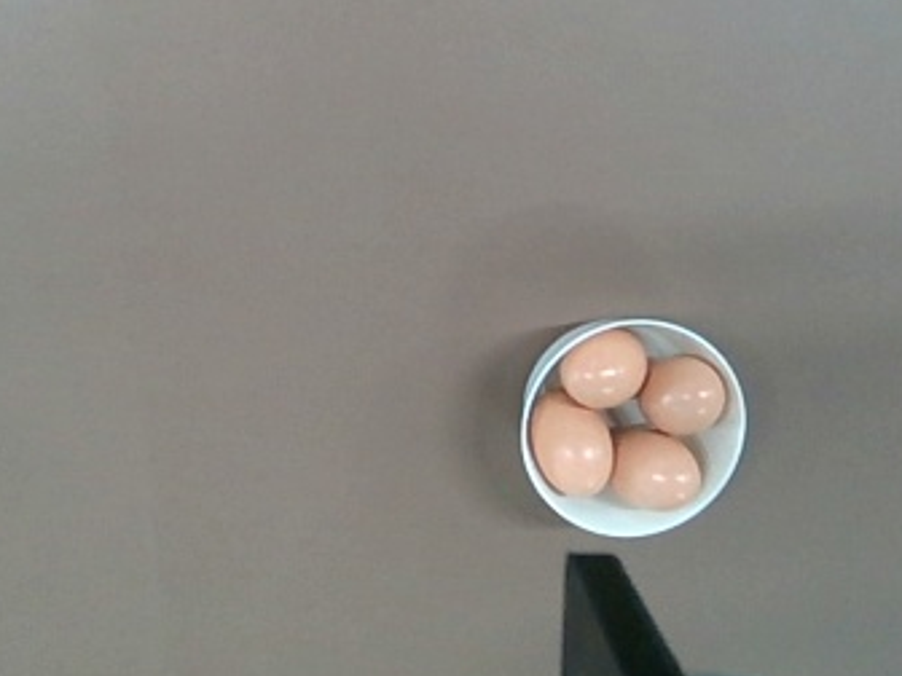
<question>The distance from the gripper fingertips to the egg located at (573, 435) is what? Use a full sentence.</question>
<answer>The Euclidean distance from the gripper fingertips to the egg located at (573, 435) is 0.396 m.</answer>
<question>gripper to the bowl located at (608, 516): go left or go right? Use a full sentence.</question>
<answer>To center on the bowl located at (608, 516), the arm must translate right.</answer>
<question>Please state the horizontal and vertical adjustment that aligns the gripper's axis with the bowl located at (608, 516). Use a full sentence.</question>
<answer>Aligning the claw with the bowl located at (608, 516) in the gripper's own frame takes 0.157 m to the right and 0.152 m down.</answer>
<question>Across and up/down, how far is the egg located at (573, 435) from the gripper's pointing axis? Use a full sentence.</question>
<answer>In the tool frame, pointing the fingers straight at the egg located at (573, 435) calls for a shift of 0.135 m to the right and 0.105 m down.</answer>
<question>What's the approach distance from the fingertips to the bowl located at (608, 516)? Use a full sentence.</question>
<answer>Along the tool axis, the bowl located at (608, 516) sits beyond the tool tip by 0.365 m.</answer>
